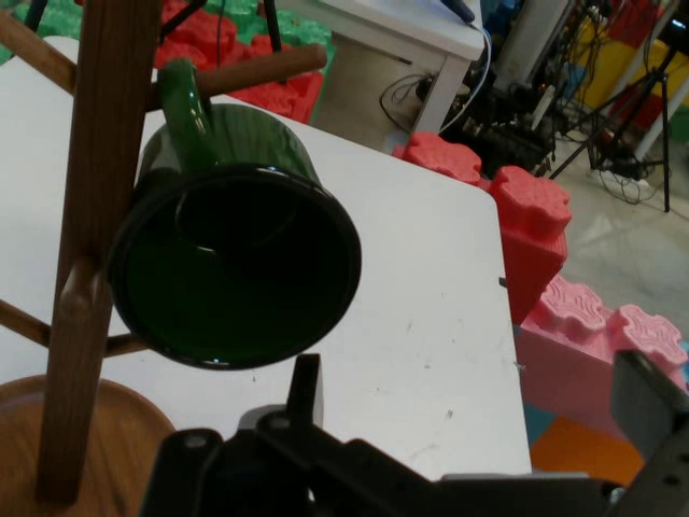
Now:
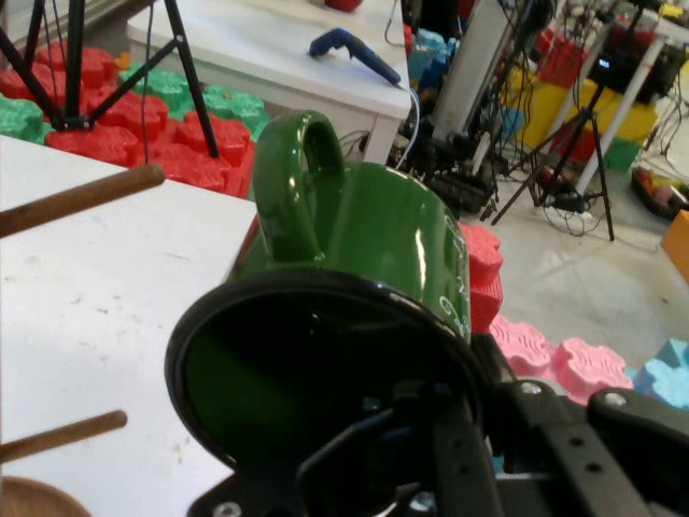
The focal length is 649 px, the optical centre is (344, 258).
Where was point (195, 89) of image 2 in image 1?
[271, 9]
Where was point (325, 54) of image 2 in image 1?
out of view
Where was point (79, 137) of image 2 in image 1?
hidden
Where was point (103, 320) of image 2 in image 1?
hidden
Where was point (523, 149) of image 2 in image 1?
[583, 108]
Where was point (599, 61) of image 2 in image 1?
[672, 22]
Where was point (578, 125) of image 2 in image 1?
[647, 87]
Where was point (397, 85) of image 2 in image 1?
[471, 24]
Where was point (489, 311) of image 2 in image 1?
[550, 269]
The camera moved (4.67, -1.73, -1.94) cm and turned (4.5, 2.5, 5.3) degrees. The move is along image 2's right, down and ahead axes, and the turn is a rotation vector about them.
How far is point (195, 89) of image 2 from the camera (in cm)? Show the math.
In image 1: (271, 9)
Lens distortion: small
With the camera's turn undone = (271, 9) rotated by (-4.5, -2.5, -5.3) degrees = (224, 73)
Shift in x = 224 - 195 = 29 px
Pixels from centre = 224 - 344 = -120 px
Depth = (focal length × move right - pixels from centre × move ahead) / shift = (649 × 4.67 - (-120) × (-1.94)) / 29 = (3030.83 - 232.8) / 29 = 2798.03 / 29 = 96.5 cm
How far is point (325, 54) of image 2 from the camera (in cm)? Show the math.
In image 1: out of view, so can't triangulate
Depth by eye ≈ 148.8 cm
